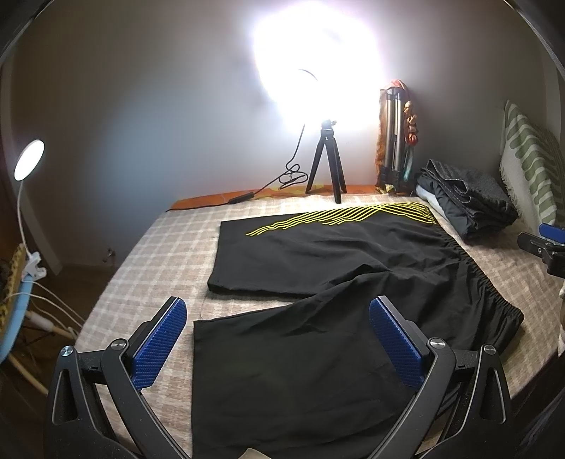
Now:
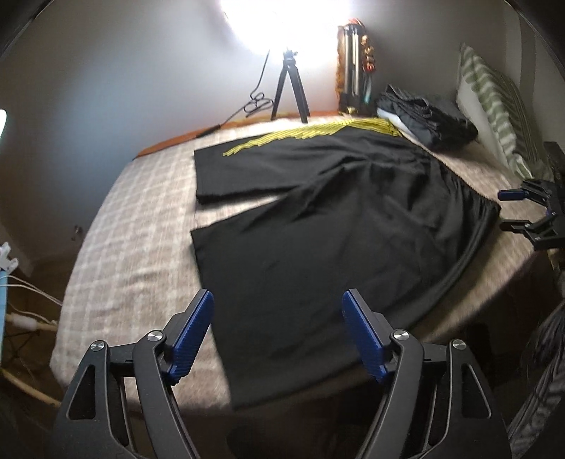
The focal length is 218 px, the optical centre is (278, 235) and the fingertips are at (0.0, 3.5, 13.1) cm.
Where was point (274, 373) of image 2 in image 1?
out of view
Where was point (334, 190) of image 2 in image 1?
[338, 307]
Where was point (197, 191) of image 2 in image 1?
[211, 276]
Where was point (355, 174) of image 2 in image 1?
[366, 288]
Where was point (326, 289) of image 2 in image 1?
[293, 410]
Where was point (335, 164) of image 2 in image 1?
[349, 274]
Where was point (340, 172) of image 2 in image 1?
[351, 285]
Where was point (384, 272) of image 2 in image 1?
[353, 404]
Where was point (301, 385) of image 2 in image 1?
out of view
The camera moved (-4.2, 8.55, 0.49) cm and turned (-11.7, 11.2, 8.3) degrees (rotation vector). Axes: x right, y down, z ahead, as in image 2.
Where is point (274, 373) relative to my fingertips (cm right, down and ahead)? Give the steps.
Same point in image 1: out of view, so can't triangulate
Depth ~ 14.8 cm
Right of the camera ~ -0.4 cm
Down from the camera ~ 11.0 cm
From the fingertips = (right, down, depth) - fingertips = (-0.4, 11.0, 14.8) - (0.0, 3.5, 13.1) = (-0.4, 7.5, 1.7) cm
Would closing now pinch that exact spot? no
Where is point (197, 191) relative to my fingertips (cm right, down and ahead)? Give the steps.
Same point in image 1: (211, 276)
Lens distortion: too large to triangulate
Depth ~ 29.8 cm
Right of the camera ~ -11.9 cm
Down from the camera ~ -6.4 cm
From the fingertips = (right, down, depth) - fingertips = (-11.9, -6.4, 29.8) - (0.0, 3.5, 13.1) = (-11.9, -9.9, 16.7) cm
Would closing now pinch that exact spot? no
